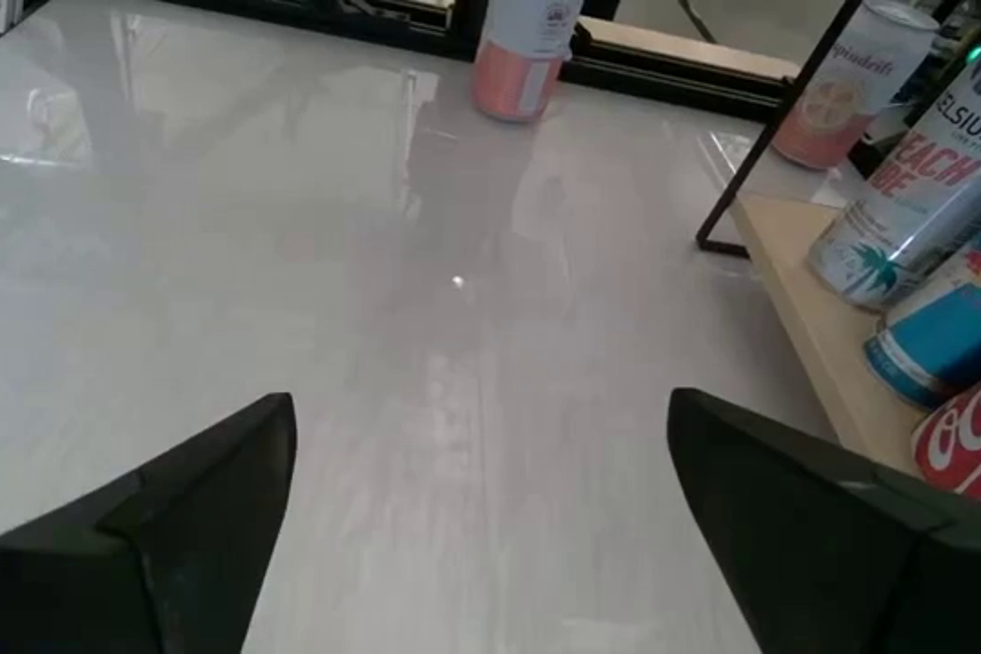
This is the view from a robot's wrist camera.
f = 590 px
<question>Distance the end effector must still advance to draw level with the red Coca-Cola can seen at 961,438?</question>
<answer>9.7 centimetres ahead.</answer>
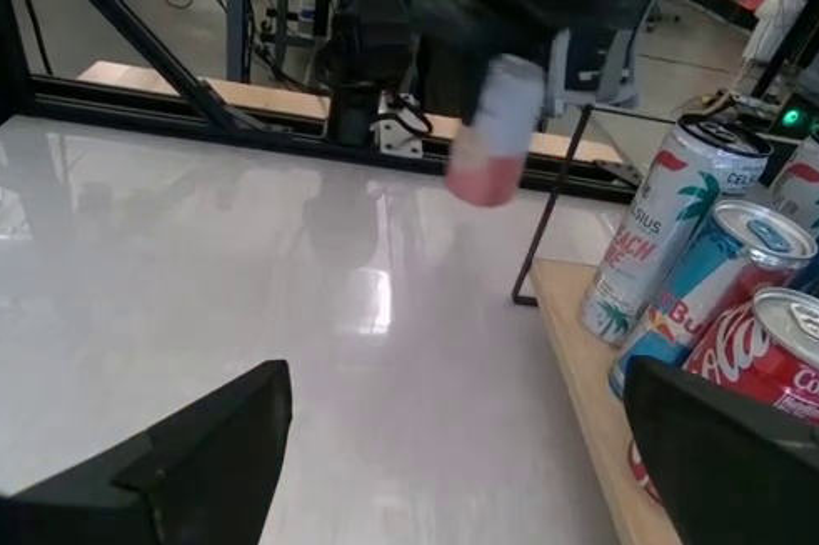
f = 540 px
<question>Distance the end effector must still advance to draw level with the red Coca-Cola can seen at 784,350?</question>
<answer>10.4 centimetres ahead.</answer>
